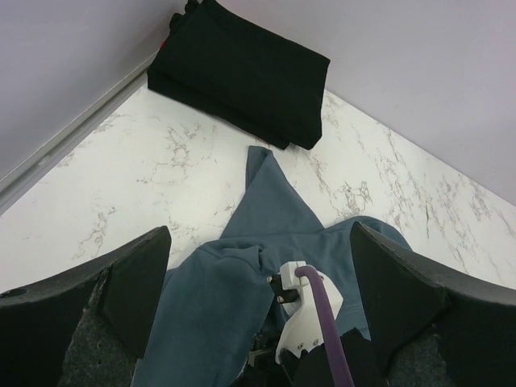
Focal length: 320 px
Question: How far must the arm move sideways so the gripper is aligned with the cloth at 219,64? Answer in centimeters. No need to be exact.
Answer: left by 7 cm

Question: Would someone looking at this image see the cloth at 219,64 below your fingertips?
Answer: no

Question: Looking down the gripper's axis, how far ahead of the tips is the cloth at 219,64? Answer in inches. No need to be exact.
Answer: 16 in

